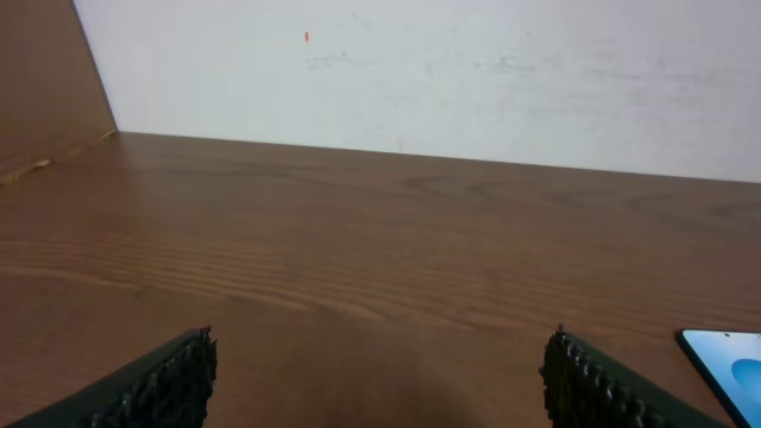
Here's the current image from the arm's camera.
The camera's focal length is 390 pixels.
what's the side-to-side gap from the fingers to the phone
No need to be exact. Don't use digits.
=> Right by twenty-six centimetres.
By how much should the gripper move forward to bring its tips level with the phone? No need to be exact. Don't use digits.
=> Fifteen centimetres.
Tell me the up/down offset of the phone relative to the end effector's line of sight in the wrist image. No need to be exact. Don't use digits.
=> Down by fifteen centimetres.
